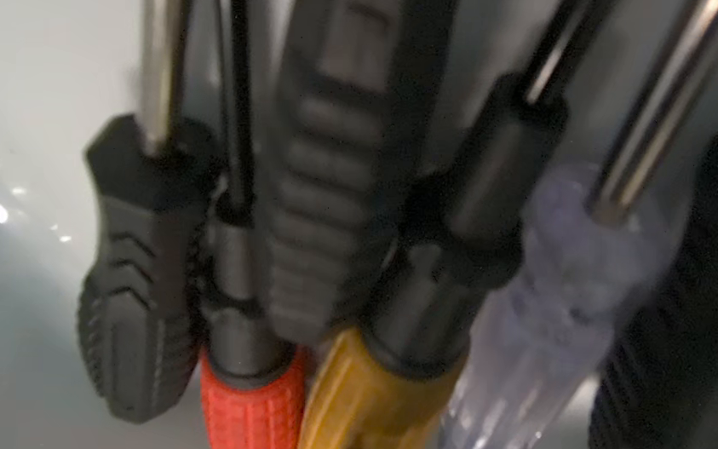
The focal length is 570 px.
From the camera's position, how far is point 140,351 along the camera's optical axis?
10.5 cm

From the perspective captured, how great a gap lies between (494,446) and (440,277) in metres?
0.046

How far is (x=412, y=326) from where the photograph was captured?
0.088 metres

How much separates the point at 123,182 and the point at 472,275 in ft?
0.164

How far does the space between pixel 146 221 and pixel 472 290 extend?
4.7 centimetres

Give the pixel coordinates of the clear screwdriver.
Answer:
(537, 327)

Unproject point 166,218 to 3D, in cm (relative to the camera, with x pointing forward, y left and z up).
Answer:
(8.5, 2.7, 0.1)

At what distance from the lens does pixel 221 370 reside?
10.9 centimetres

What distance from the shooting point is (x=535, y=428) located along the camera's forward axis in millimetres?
106

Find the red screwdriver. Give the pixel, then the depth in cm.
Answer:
(249, 427), 11.6 cm

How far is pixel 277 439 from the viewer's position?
120mm

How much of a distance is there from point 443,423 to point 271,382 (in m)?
0.036

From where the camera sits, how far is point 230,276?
9.7 centimetres

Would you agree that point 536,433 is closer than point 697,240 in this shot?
No

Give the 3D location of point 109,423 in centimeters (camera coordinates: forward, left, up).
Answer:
(12.9, 5.1, -3.8)

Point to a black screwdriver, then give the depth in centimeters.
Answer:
(139, 300), 9.6 centimeters

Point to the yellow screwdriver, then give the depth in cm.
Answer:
(370, 427), 9.9 cm

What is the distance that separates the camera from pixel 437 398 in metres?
0.097

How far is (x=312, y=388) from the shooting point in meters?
0.115
